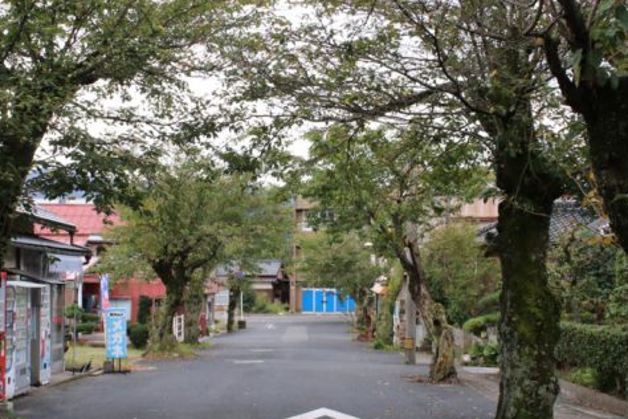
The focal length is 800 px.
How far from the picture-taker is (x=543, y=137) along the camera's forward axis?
10521mm

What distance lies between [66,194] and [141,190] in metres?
2.05

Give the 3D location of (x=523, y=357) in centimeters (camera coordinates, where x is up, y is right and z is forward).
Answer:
(-188, 266, 1033)

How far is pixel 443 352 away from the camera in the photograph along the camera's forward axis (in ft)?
65.7

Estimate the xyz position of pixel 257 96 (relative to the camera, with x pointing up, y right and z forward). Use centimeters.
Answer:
(158, -79, 1115)

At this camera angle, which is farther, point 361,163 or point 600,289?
point 600,289

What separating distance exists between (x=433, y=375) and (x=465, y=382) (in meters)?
0.86

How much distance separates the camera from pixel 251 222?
3179 cm

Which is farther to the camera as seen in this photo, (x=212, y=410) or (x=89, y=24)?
(x=212, y=410)

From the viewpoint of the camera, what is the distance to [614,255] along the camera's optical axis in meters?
18.5

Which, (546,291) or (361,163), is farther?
(361,163)

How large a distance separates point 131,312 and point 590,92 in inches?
1583

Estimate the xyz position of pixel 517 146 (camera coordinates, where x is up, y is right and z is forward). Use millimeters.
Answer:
(779, 2514, 10117)

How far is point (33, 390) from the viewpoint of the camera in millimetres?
16580

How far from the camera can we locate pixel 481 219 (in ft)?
140

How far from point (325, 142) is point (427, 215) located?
9.20 m

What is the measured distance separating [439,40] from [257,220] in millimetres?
22889

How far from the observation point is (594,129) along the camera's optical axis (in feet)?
22.4

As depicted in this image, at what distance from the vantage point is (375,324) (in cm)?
4540

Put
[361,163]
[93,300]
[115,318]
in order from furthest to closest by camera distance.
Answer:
[93,300], [115,318], [361,163]

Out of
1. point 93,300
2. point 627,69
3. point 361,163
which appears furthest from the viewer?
point 93,300

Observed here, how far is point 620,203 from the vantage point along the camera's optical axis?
6.62 m

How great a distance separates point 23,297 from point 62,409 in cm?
257
